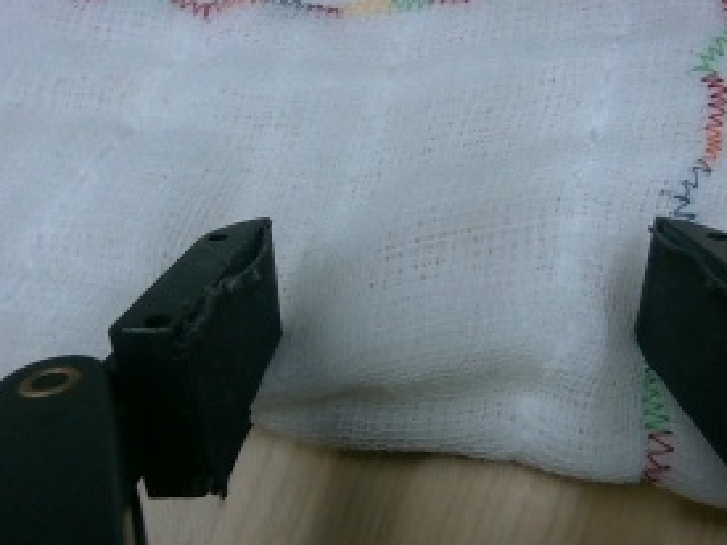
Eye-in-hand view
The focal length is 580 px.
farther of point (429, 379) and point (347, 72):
point (347, 72)
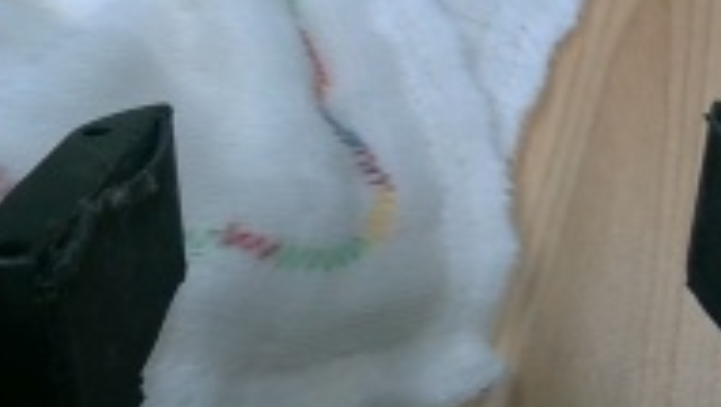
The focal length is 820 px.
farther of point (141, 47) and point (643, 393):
point (141, 47)
